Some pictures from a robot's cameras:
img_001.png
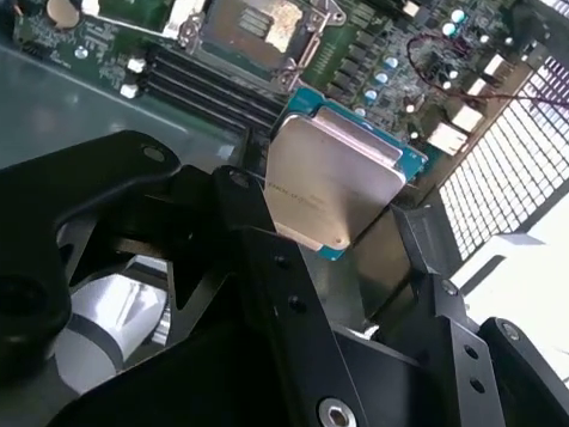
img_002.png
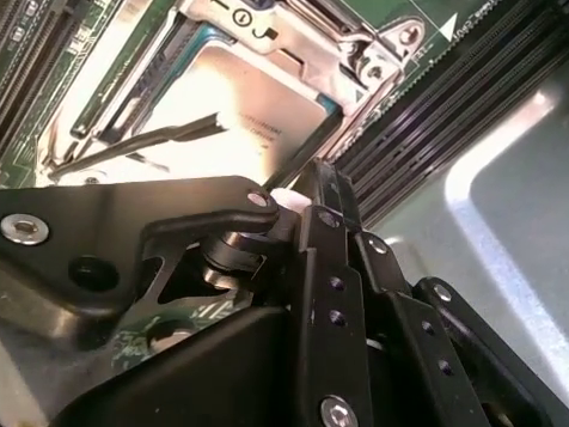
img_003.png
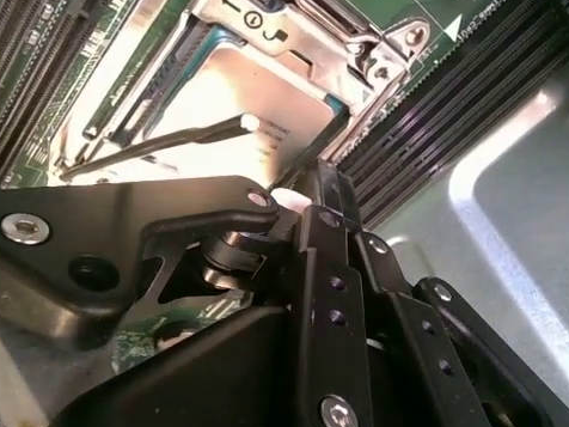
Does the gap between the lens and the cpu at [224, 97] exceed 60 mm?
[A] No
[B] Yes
B
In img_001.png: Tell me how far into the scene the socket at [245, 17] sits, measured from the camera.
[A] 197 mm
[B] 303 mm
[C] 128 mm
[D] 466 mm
B
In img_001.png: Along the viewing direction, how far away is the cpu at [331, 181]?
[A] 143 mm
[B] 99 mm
A
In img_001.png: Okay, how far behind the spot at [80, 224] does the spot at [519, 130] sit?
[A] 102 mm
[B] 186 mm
B
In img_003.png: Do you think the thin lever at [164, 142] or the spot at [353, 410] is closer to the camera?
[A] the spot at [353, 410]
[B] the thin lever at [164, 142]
A
